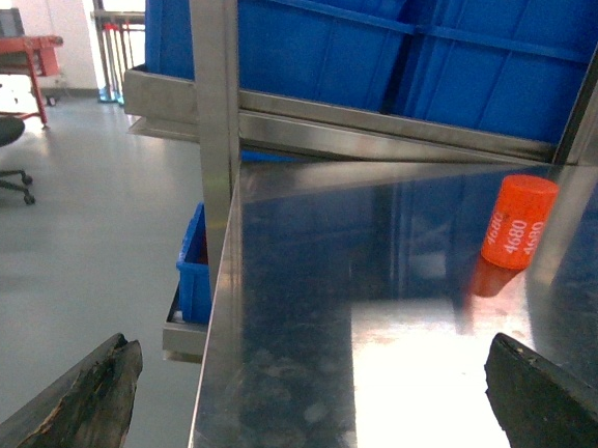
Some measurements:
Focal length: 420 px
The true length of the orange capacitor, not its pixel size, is 9 centimetres.
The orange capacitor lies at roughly 38 centimetres from the camera.
